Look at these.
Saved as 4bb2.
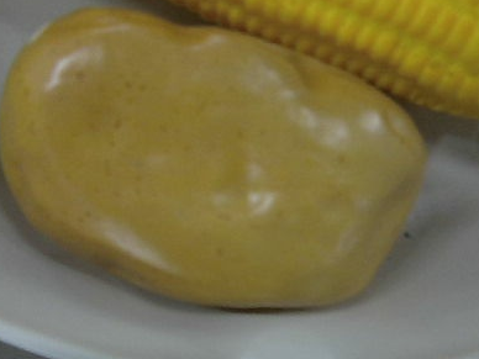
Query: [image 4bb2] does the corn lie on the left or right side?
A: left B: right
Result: B
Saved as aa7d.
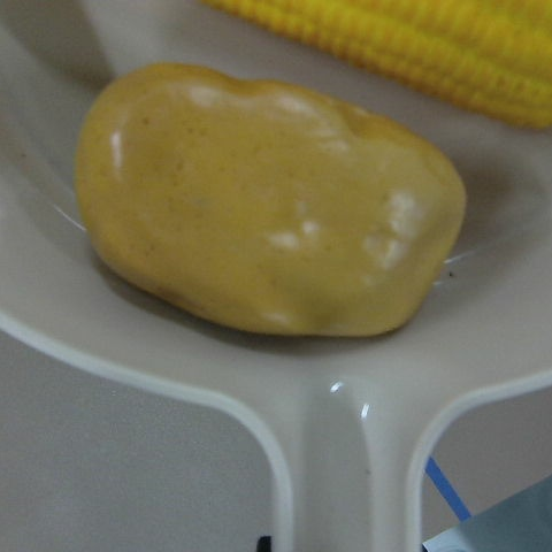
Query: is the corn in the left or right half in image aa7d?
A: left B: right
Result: B
